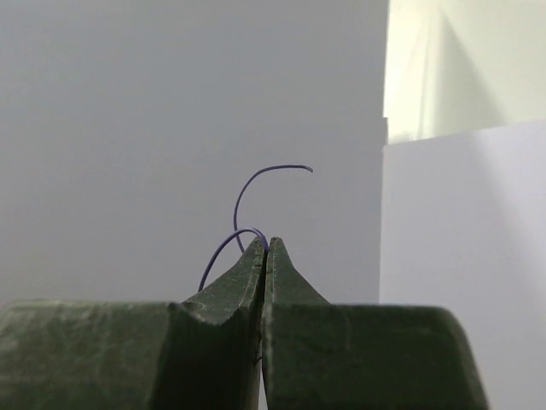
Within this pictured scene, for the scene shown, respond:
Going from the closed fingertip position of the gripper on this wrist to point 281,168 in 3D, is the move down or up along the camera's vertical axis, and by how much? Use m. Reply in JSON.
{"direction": "up", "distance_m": 0.088}

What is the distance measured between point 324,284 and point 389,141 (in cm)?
38.4

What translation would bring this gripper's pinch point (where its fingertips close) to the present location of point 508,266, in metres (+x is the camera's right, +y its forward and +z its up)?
(0.291, 0.264, -0.060)

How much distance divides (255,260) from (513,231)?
42.0cm

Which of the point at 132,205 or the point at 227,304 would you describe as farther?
the point at 132,205

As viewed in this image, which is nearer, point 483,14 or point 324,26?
point 483,14

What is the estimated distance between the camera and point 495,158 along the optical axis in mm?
441

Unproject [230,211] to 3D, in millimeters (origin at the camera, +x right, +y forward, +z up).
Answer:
(-98, 680, -17)

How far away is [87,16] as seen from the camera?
60.5 centimetres

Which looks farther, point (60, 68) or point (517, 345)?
point (60, 68)

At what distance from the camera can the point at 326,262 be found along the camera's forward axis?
0.724 m

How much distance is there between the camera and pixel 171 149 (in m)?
0.651

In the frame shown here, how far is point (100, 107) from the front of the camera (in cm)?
62.7

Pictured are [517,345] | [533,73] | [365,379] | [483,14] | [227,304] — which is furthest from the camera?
[483,14]

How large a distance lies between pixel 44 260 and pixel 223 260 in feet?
1.194

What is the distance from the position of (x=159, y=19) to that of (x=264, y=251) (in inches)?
25.46

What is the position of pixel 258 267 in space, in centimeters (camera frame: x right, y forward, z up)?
(-0.6, 10.5, -2.0)

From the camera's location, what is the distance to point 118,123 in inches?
24.97

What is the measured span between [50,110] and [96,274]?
332mm

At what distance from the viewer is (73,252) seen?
67.8 cm

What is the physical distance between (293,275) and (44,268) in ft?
2.531

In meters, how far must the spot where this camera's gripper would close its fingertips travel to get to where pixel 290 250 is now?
0.569

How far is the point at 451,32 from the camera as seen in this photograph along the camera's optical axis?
1.963 feet

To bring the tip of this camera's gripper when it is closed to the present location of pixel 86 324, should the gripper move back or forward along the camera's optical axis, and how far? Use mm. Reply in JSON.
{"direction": "back", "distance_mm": 116}

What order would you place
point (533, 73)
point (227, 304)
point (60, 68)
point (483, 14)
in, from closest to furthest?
point (227, 304) → point (533, 73) → point (483, 14) → point (60, 68)

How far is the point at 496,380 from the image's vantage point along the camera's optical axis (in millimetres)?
426

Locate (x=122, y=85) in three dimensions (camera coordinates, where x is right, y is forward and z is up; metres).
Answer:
(-0.295, 0.625, 0.220)
